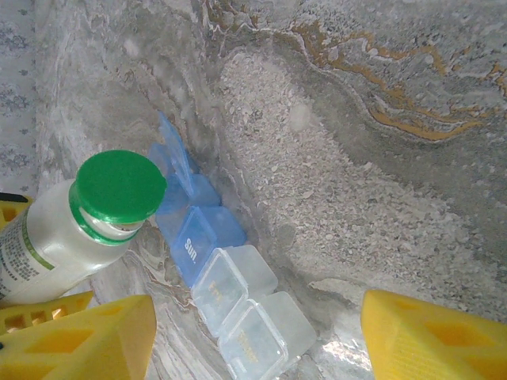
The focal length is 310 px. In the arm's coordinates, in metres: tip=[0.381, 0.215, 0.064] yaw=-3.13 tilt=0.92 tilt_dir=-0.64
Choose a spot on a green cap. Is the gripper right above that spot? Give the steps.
Green cap: pixel (119, 186)
Spot straight below the gripper: (340, 281)
Offset right in the image ≈ -0.069 m
Offset up in the image ≈ 0.042 m
Image right, in the arm's axes = (cos(yaw), sin(yaw)) = (cos(-3.13), sin(-3.13)) = (-1.000, -0.012)
Image up, in the arm's axes = (-sin(yaw), cos(yaw)) = (0.012, -1.000)
Move = offset right × image right + offset up × image up = -0.069 × (-1.000, -0.012) + 0.042 × (0.012, -1.000) = (0.070, -0.041) m
Target = tip + move = (0.381, 0.215) + (0.070, -0.041) = (0.451, 0.174) m
Distance to move = √(0.070² + (-0.041)²) = 0.081 m
Lined up (within 0.02 m)? 0.081 ≥ 0.02, so no
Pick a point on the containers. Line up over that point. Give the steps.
Containers: pixel (210, 237)
Spot straight below the gripper: (340, 281)
Offset right in the image ≈ -0.055 m
Offset up in the image ≈ 0.017 m
Image right, in the arm's axes = (cos(yaw), sin(yaw)) = (cos(-3.13), sin(-3.13)) = (-1.000, -0.012)
Image up, in the arm's axes = (-sin(yaw), cos(yaw)) = (0.012, -1.000)
Move = offset right × image right + offset up × image up = -0.055 × (-1.000, -0.012) + 0.017 × (0.012, -1.000) = (0.055, -0.016) m
Target = tip + move = (0.381, 0.215) + (0.055, -0.016) = (0.436, 0.199) m
Distance to move = √(0.055² + (-0.016)²) = 0.057 m
Lined up already (within 0.02 m)? 0.057 ≥ 0.02, so no
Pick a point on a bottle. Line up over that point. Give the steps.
Bottle: pixel (55, 237)
Spot straight below the gripper: (340, 281)
Offset right in the image ≈ -0.098 m
Offset up in the image ≈ 0.019 m
Image right, in the arm's axes = (cos(yaw), sin(yaw)) = (cos(-3.13), sin(-3.13)) = (-1.000, -0.012)
Image up, in the arm's axes = (-sin(yaw), cos(yaw)) = (0.012, -1.000)
Move = offset right × image right + offset up × image up = -0.098 × (-1.000, -0.012) + 0.019 × (0.012, -1.000) = (0.098, -0.018) m
Target = tip + move = (0.381, 0.215) + (0.098, -0.018) = (0.479, 0.197) m
Distance to move = √(0.098² + (-0.018)²) = 0.100 m
Lined up already (within 0.02 m)? 0.100 ≥ 0.02, so no
